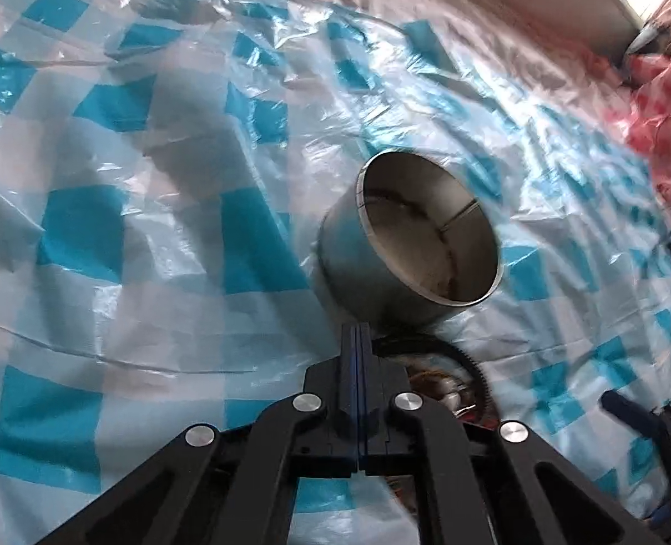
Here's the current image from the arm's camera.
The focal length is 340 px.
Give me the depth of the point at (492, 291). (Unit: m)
Roughly 0.173 metres from the viewpoint.
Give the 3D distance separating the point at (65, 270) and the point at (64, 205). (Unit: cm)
My estimate is 4.1 centimetres.
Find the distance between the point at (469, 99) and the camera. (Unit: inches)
Around 15.4 inches.
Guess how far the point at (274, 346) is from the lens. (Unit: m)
The point at (274, 346) sits about 0.157 metres away.
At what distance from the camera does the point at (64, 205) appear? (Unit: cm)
Looks like 13.9 centimetres.
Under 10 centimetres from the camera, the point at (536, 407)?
no
